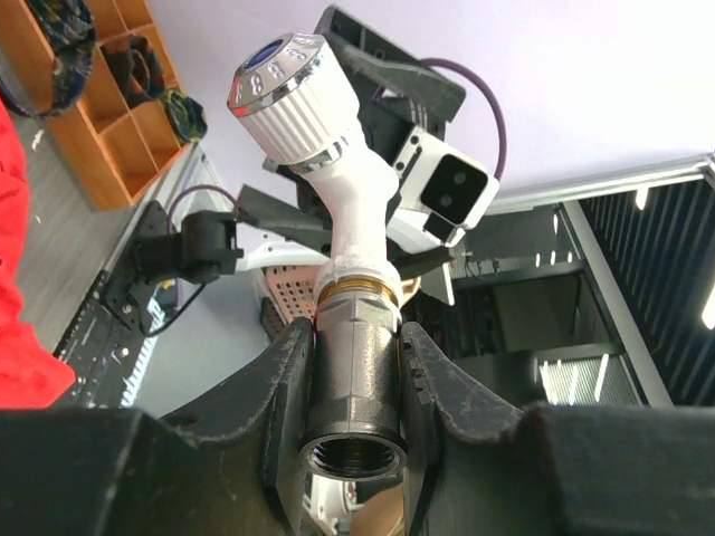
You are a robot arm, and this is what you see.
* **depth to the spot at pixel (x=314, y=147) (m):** 0.159
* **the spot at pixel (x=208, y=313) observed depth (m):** 0.833
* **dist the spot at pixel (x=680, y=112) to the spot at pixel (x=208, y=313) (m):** 0.890
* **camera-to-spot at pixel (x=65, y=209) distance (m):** 0.548
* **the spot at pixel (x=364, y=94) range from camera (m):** 0.309
